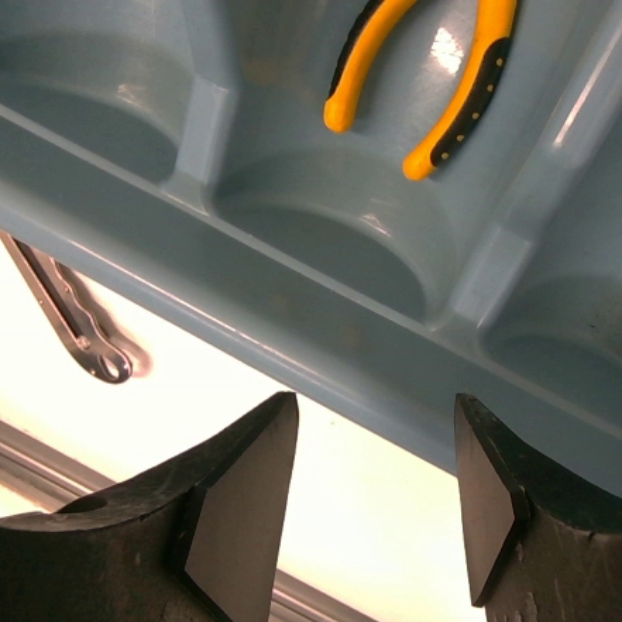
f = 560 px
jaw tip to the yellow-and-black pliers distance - 14.2 centimeters
